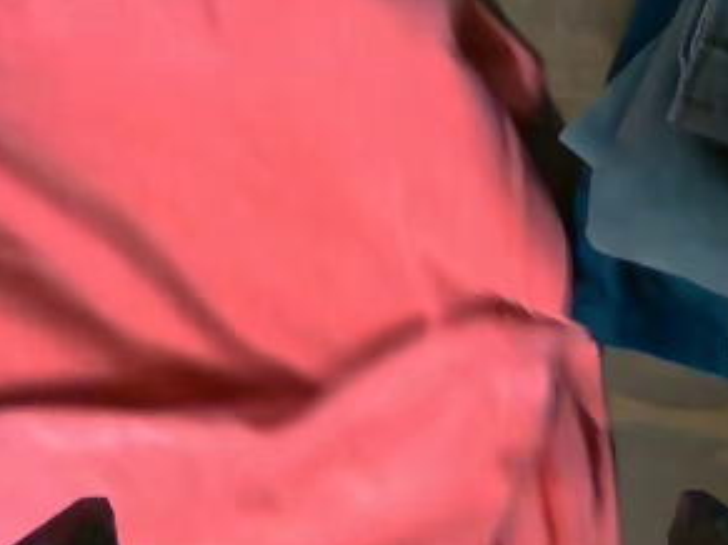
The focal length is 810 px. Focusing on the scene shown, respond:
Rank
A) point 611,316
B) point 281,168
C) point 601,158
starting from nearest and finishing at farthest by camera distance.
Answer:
1. point 601,158
2. point 611,316
3. point 281,168

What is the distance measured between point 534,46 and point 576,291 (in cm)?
8.8

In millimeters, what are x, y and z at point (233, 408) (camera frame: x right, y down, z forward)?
(-46, 48, 291)

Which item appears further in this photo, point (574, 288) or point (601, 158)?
point (574, 288)

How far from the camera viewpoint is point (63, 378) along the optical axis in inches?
12.00

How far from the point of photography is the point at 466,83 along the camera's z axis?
27.2 centimetres

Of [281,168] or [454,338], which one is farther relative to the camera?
[281,168]

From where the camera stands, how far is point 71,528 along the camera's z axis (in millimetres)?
84

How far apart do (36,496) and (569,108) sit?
0.24 meters

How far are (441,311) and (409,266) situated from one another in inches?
0.76

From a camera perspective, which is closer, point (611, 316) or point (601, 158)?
point (601, 158)

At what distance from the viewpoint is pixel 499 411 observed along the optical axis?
0.27 m

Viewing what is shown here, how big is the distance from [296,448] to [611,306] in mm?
118

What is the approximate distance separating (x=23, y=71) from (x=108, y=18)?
3.9 centimetres

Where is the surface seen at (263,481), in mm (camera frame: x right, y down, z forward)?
(-35, 73, 286)

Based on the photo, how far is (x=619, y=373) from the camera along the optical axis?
0.901 feet

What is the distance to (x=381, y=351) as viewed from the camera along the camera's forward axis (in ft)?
0.93

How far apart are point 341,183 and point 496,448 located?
0.10 meters

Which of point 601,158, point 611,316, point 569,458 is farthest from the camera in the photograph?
point 569,458

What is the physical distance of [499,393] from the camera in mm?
266

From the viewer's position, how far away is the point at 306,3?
0.949 feet

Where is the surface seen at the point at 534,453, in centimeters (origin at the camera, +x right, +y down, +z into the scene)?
(5.6, 6.0, 26.6)

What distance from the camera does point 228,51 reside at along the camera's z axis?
29.4 cm
